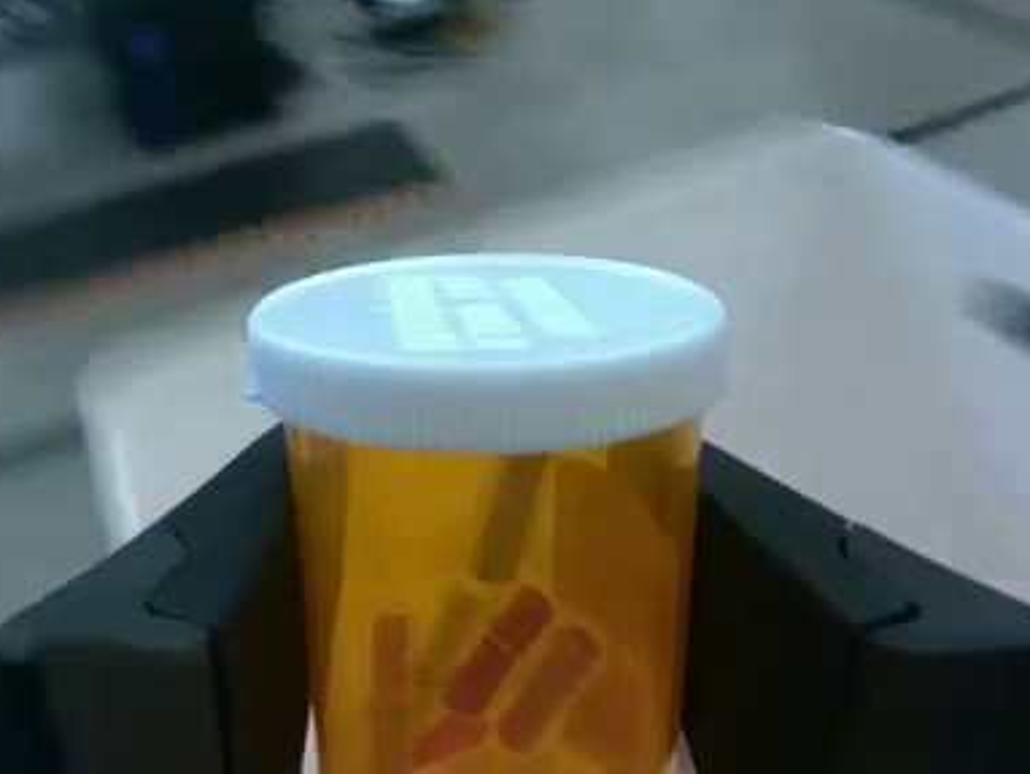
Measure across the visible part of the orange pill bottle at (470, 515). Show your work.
Actual span ~ 3.3 cm
Opposite edges: (297, 515), (694, 515)
Span in the image = 694 - 297 = 397 px
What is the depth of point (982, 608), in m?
0.06
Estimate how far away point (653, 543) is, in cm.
7.0
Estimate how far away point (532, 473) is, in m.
0.07
